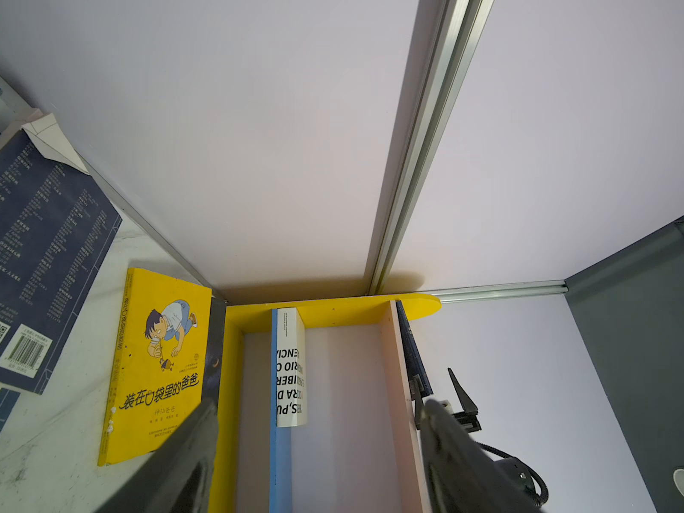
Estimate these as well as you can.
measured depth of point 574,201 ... 517 mm
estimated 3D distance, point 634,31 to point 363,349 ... 720 mm
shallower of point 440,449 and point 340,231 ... point 440,449
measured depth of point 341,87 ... 290 mm
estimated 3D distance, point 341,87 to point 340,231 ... 263 mm
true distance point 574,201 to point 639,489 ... 678 mm
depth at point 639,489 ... 716 mm
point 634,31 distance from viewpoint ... 279 mm
